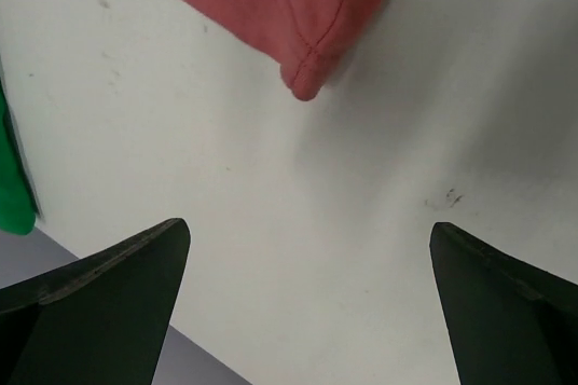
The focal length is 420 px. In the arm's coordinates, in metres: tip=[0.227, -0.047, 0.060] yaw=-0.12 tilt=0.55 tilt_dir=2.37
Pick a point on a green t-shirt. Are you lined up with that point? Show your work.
Green t-shirt: pixel (9, 202)
Where the gripper would land: (361, 166)
Gap right in the image ≈ -0.300 m
Gap up in the image ≈ -0.104 m
Image right, in the arm's axes = (cos(yaw), sin(yaw)) = (cos(-0.12), sin(-0.12)) = (0.993, -0.120)
Image up, in the arm's axes = (-sin(yaw), cos(yaw)) = (0.120, 0.993)
Move = gap right × image right + gap up × image up = -0.300 × (0.993, -0.120) + (-0.104) × (0.120, 0.993) = (-0.310, -0.067) m
Goal = tip + move = (0.227, -0.047) + (-0.310, -0.067) = (-0.083, -0.114) m
Length of the move = √((-0.310)² + (-0.067)²) = 0.317 m
Lined up (within 0.02 m)? 0.317 ≥ 0.02, so no
